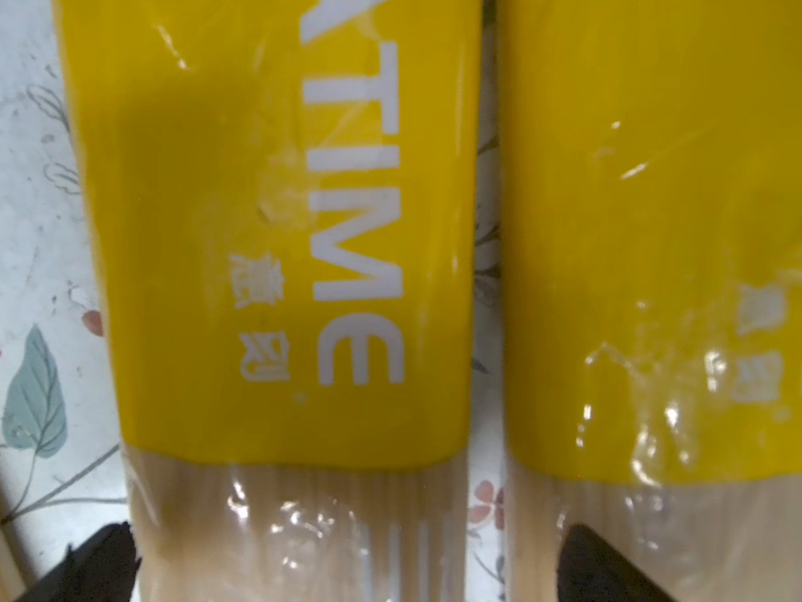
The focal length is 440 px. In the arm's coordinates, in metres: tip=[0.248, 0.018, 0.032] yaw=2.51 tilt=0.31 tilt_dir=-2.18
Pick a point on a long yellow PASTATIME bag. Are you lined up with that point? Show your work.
Long yellow PASTATIME bag: pixel (272, 50)
Where the gripper would land: (341, 548)
Gap right in the picture ≈ -0.012 m
Gap up in the picture ≈ 0.092 m
Picture right, in the arm's axes = (cos(yaw), sin(yaw)) = (cos(2.51), sin(2.51)) = (-0.807, 0.590)
Picture up, in the arm's axes = (-sin(yaw), cos(yaw)) = (-0.590, -0.807)
Move = gap right × picture right + gap up × picture up = -0.012 × (-0.807, 0.590) + 0.092 × (-0.590, -0.807) = (-0.045, -0.081) m
Target = tip + move = (0.248, 0.018) + (-0.045, -0.081) = (0.203, -0.063) m
Length of the move = √((-0.045)² + (-0.081)²) = 0.093 m
Lined up (within 0.02 m)? 0.093 ≥ 0.02, so no
